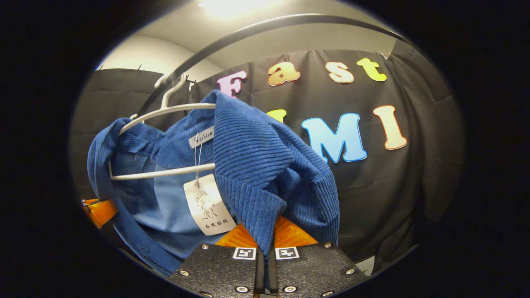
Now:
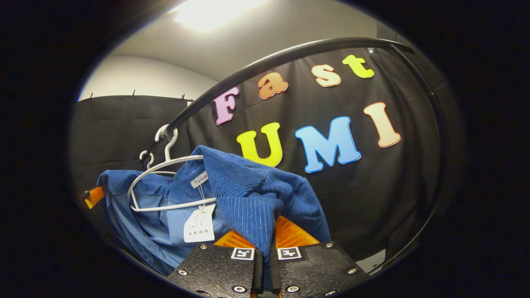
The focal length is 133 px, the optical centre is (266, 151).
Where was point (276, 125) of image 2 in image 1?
[283, 112]
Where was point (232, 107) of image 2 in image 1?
[236, 90]
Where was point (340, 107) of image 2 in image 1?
[351, 104]
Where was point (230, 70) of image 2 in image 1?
[239, 60]
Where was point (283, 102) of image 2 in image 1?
[292, 91]
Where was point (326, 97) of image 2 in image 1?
[337, 93]
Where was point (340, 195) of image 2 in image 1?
[341, 195]
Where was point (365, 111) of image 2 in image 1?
[374, 111]
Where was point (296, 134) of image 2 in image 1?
[303, 124]
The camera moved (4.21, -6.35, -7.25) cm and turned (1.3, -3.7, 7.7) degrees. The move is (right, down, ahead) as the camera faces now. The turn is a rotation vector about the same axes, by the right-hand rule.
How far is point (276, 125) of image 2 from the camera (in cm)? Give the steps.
Same point in image 1: (283, 112)
Lens distortion: too large to triangulate
Depth by eye ~ 79.6 cm
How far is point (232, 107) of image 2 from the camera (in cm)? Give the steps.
Same point in image 1: (236, 90)
Lens distortion: too large to triangulate
Depth by eye ~ 92.5 cm
